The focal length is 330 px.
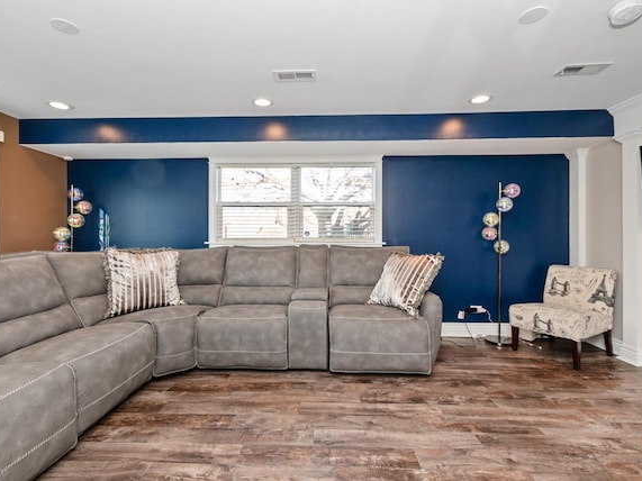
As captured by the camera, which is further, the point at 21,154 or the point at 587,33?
the point at 21,154

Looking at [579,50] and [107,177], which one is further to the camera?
[107,177]

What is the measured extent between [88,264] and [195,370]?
1.28 meters

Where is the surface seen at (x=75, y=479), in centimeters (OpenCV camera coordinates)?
(-115, 112, 153)

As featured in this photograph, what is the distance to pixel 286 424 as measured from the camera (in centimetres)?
202

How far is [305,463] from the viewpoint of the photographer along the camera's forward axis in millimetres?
1673

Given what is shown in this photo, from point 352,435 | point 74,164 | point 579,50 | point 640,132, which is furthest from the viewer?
point 74,164

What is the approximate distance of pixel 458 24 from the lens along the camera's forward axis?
1.96m

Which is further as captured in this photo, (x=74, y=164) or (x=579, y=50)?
(x=74, y=164)

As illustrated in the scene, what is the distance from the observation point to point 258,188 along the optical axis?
13.5 ft

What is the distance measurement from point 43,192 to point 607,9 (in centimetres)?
513

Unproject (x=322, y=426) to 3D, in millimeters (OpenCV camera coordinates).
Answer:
(4, 1113, 2001)

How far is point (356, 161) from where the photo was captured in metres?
4.02

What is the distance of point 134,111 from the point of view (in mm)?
3257

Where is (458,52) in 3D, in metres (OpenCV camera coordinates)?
(0.91, -1.25, 2.26)

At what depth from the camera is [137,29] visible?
6.42 feet

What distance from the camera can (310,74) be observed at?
2.55m

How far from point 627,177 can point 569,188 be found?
747mm

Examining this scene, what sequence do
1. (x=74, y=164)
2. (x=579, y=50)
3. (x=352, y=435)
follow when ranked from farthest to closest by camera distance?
(x=74, y=164) > (x=579, y=50) > (x=352, y=435)

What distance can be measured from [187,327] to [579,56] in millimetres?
3523

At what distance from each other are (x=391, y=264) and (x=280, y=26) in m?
2.16

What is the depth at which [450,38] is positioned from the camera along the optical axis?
2.10 metres

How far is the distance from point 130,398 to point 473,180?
4.04m
